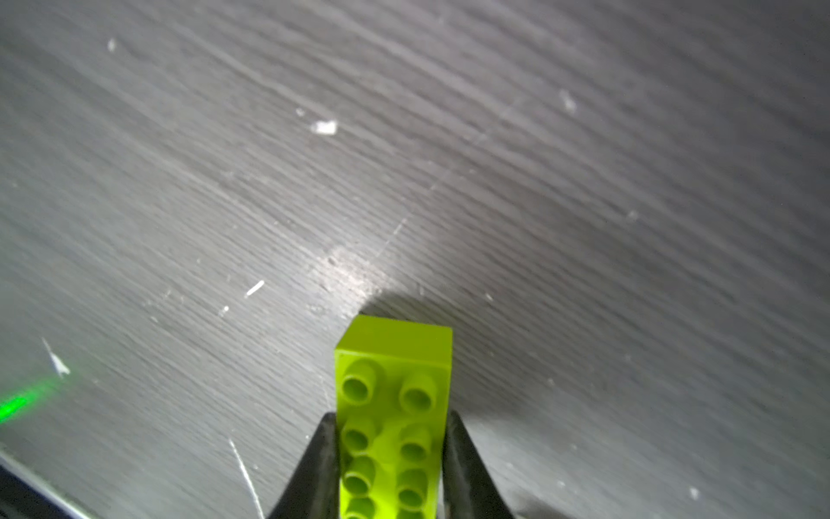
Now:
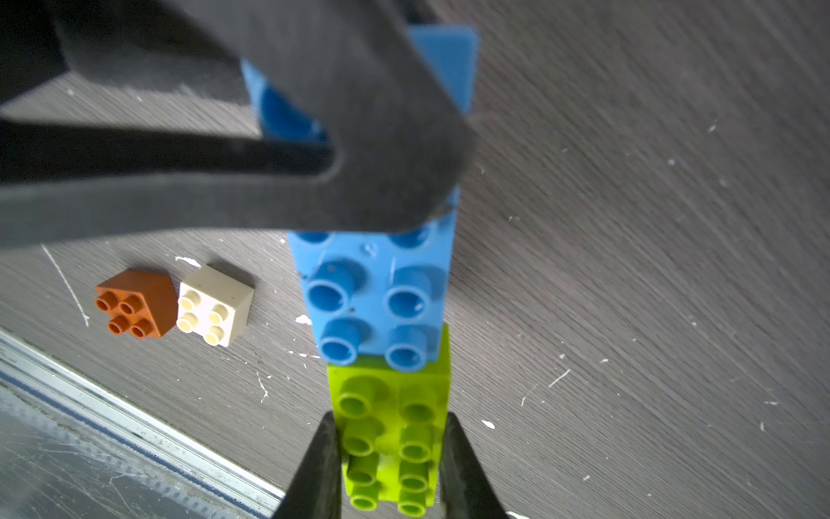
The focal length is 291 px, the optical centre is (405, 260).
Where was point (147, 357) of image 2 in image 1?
out of view
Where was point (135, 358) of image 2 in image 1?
out of view
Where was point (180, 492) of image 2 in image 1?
out of view
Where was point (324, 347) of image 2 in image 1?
moved
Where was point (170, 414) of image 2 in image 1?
out of view
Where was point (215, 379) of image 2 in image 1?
out of view
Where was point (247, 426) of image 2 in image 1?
out of view
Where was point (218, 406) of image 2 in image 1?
out of view
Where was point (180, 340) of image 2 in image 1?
out of view
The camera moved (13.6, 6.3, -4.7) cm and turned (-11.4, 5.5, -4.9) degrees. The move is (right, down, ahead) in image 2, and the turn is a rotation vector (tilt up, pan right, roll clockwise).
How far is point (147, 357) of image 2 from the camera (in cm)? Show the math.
In image 1: out of view, so can't triangulate
Depth ≈ 21.9 cm
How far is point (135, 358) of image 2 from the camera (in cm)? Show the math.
In image 1: out of view, so can't triangulate
Depth ≈ 22.3 cm
